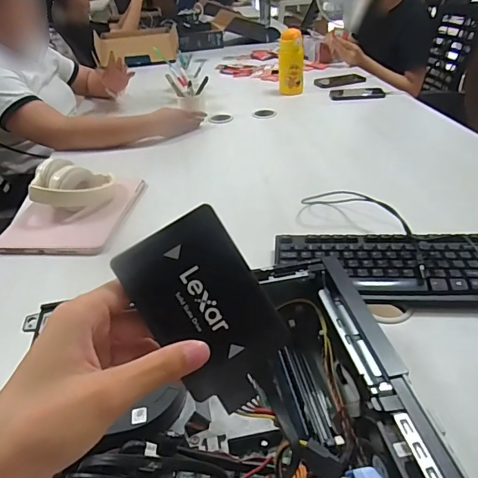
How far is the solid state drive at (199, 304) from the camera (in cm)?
25.6
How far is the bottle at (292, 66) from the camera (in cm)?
129.4
